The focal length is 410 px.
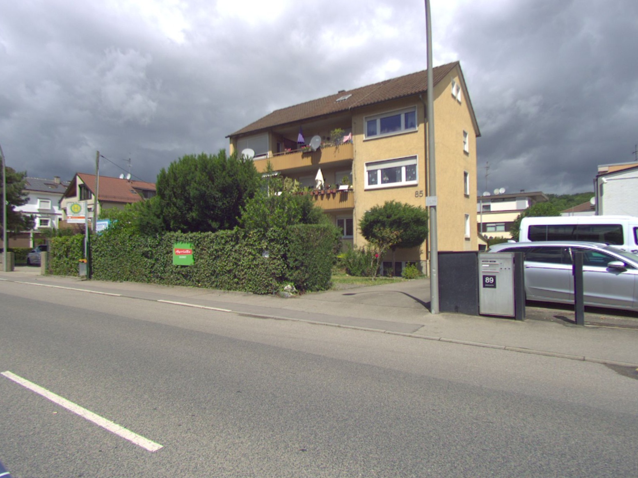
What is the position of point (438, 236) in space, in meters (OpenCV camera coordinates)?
(6.25, -0.14, 21.98)

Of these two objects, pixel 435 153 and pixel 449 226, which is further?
pixel 449 226

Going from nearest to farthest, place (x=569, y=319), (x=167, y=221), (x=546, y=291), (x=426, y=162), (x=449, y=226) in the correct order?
(x=569, y=319) < (x=546, y=291) < (x=167, y=221) < (x=426, y=162) < (x=449, y=226)

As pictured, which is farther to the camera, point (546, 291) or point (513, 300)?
point (546, 291)

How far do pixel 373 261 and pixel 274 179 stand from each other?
946cm

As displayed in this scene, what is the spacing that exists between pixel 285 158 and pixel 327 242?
46.7 feet

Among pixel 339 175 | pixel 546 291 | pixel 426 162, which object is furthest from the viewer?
pixel 339 175

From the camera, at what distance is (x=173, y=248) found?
14488 millimetres

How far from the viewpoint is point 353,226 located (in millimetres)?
25322

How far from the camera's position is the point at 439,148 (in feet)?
73.8

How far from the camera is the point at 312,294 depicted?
11699 mm

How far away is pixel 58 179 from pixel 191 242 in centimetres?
6631

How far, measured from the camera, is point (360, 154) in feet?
77.6

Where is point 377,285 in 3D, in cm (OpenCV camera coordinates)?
(213, 167, 1528)

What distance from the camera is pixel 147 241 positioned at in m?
15.3

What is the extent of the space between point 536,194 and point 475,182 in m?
30.9

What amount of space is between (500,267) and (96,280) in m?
15.9

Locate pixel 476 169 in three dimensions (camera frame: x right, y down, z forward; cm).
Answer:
(1093, -471, 2930)

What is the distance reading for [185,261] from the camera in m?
14.1

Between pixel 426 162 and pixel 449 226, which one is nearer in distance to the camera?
pixel 426 162

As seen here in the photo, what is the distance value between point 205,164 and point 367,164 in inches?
475

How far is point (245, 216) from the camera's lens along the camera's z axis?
47.5 feet

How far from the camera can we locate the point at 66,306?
9.76 metres
